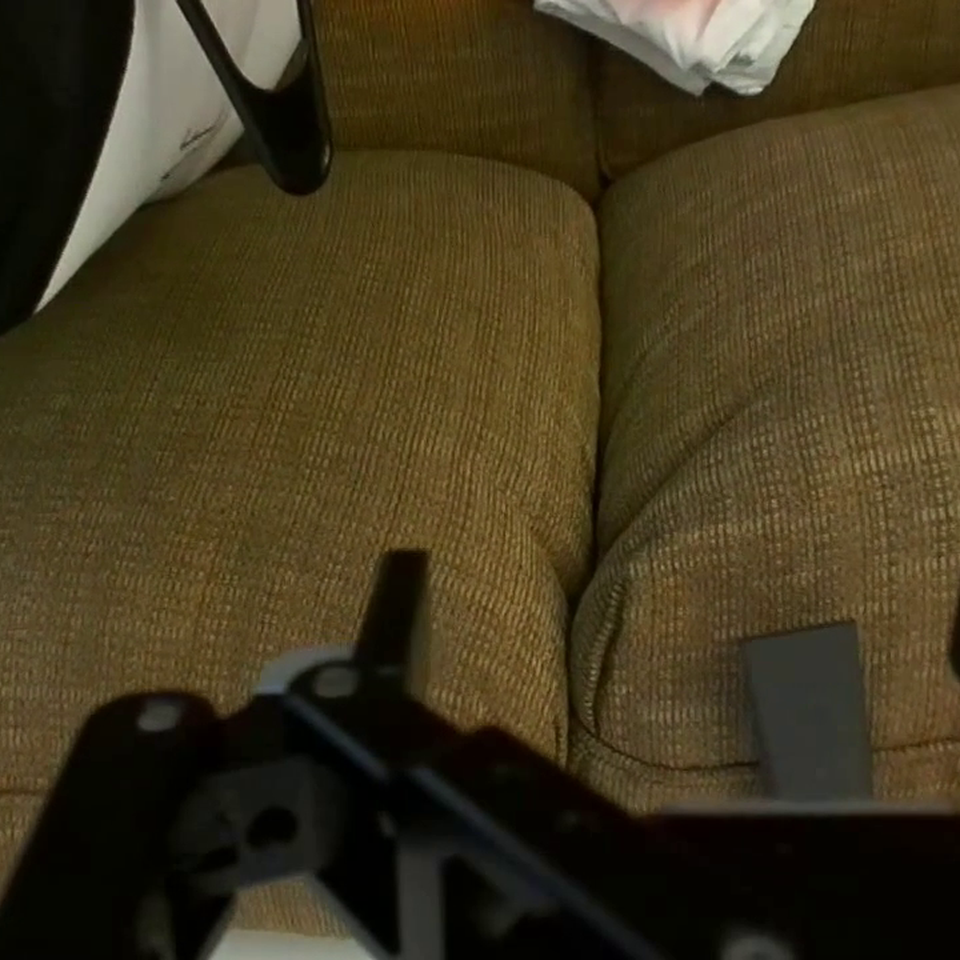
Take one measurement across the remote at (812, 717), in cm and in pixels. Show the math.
Real size ≈ 5.0 cm
Edges: (746, 725), (867, 712)
Size in the image = √((867 - 746)² + (725 - 712)²) = 122 px
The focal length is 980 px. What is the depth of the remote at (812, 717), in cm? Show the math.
Depth = focal length × real size / size in the image = 980 × 5.0 / 122 = 40.2 cm
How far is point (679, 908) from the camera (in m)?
0.073
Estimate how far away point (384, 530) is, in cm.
45.6
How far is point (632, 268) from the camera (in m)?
0.597
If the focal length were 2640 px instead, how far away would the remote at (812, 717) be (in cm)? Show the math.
Depth = focal length × real size / size in the image = 2640 × 5.0 / 122 = 108.2 cm
